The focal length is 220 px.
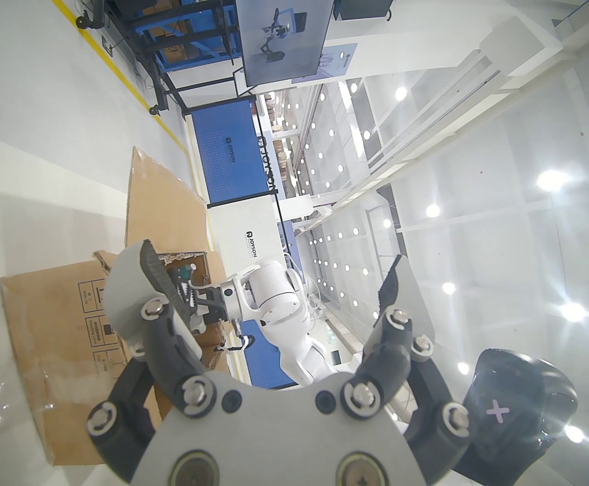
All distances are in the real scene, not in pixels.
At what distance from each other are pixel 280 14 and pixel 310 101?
4672 mm

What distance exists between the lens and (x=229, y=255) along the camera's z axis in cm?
324.8

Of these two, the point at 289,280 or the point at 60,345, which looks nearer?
the point at 60,345

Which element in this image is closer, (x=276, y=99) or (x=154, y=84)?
(x=154, y=84)

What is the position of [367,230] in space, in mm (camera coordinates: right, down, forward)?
(2409, -467, 6158)

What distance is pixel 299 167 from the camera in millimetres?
6799

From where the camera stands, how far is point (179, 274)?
11.74 inches

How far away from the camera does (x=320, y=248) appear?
7.28 metres

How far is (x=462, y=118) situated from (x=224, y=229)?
466.9 centimetres

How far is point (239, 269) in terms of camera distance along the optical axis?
3257 millimetres

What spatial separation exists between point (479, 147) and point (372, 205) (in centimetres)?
254.4

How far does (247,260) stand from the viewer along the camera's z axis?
3.25m

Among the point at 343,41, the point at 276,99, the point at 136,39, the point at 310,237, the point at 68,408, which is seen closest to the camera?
the point at 68,408

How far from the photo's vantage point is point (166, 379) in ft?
0.21

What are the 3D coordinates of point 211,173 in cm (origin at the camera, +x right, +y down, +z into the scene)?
(-102.4, -107.4, 321.0)

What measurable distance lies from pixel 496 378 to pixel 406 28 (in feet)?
12.56

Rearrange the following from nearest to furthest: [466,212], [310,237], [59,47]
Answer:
[59,47]
[466,212]
[310,237]

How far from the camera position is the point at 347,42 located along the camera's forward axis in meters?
2.60

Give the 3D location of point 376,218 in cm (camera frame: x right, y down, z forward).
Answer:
(256.8, -76.4, 594.5)

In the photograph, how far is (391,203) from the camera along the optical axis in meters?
5.57

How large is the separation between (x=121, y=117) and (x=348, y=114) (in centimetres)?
529.4

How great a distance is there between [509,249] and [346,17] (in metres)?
4.57

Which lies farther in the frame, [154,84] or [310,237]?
[310,237]
